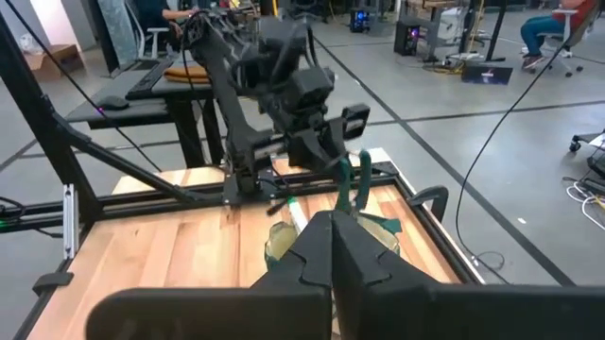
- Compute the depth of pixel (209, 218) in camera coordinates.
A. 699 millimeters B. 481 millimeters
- A. 699 millimeters
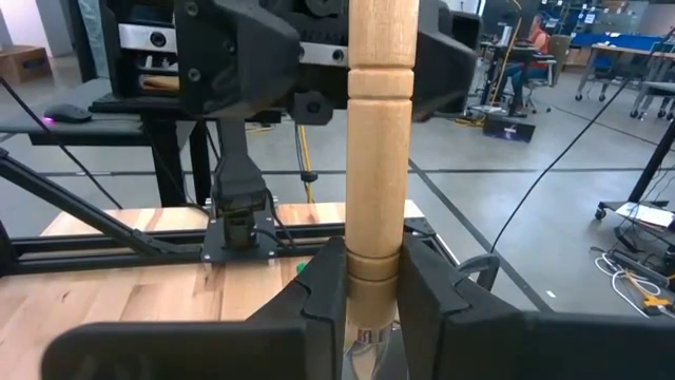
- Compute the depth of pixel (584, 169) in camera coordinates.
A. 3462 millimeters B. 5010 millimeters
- A. 3462 millimeters
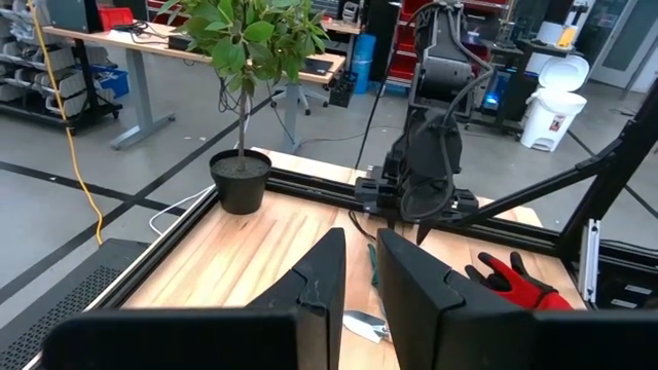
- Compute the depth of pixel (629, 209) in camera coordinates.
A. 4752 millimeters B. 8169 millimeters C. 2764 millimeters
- C. 2764 millimeters
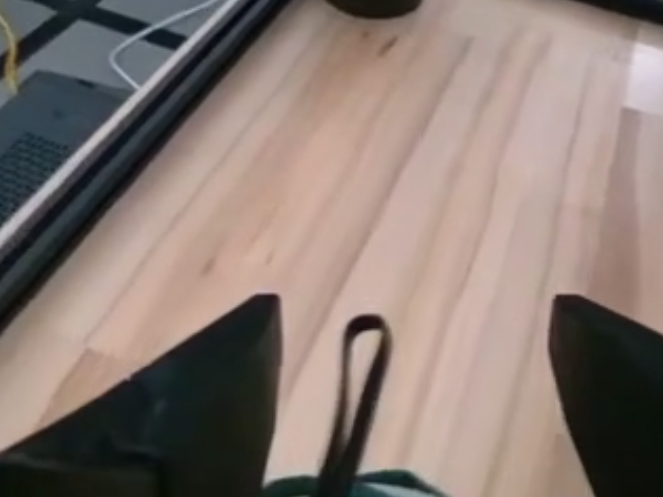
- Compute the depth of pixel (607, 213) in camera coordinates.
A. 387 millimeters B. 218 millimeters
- A. 387 millimeters
